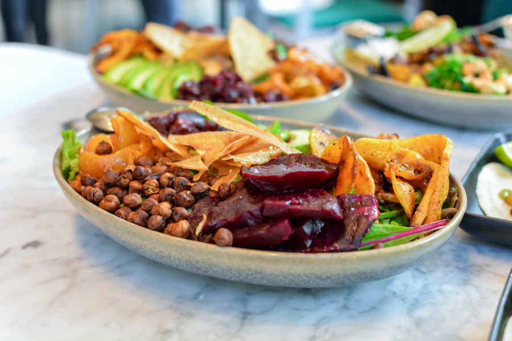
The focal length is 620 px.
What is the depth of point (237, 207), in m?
0.33
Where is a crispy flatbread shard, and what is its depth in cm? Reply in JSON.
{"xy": [239, 125], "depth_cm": 39.1}
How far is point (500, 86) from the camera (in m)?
0.56
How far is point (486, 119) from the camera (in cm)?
54.5
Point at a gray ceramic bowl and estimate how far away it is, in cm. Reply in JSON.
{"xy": [258, 258], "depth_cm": 31.2}
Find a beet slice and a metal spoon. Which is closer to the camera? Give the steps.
Beet slice: at (290, 174), depth ≈ 33.3 cm
Metal spoon: at (104, 117), depth ≈ 45.1 cm
Depths: 33.3 < 45.1
Answer: beet slice
